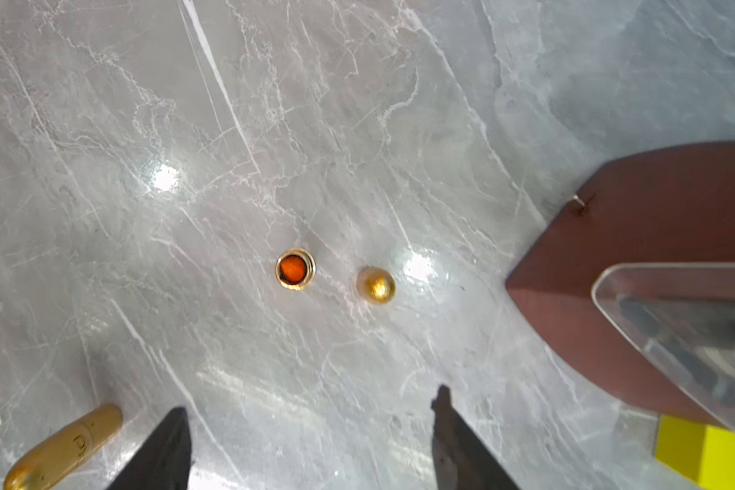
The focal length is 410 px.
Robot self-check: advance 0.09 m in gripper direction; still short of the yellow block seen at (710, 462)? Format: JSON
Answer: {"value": false}
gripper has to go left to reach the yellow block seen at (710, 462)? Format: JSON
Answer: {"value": false}
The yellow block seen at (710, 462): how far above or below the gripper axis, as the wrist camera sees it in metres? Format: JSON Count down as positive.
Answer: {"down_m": 0.107}
